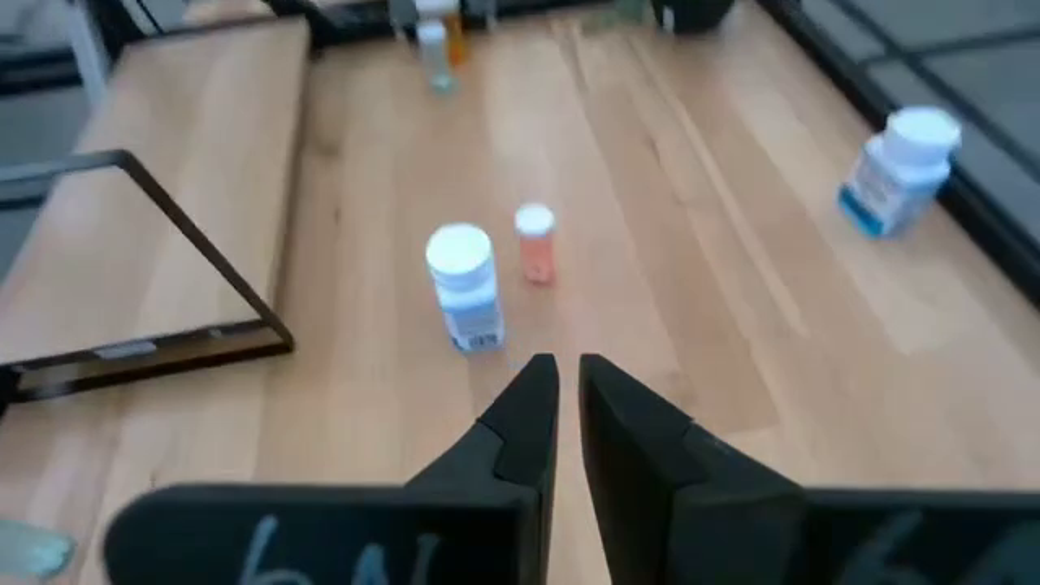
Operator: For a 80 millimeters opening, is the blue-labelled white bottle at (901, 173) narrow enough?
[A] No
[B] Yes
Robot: [B] Yes
